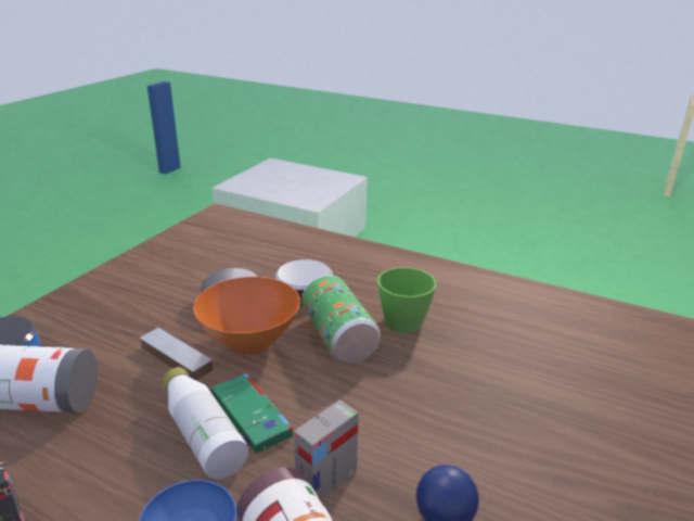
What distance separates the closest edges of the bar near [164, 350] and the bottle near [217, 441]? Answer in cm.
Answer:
1.4
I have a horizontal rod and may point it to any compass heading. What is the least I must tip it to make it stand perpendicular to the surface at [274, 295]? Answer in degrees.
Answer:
29
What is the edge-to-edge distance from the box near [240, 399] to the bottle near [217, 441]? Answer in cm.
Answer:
1.2
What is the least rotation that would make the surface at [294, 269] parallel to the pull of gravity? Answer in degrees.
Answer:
90
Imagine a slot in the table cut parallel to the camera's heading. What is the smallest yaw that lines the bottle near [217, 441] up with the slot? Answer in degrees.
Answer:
34
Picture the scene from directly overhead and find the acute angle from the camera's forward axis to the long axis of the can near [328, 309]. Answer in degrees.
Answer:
22
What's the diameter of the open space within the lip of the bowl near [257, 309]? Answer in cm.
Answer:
13.1
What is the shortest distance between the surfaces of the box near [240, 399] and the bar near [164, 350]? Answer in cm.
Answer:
3.5
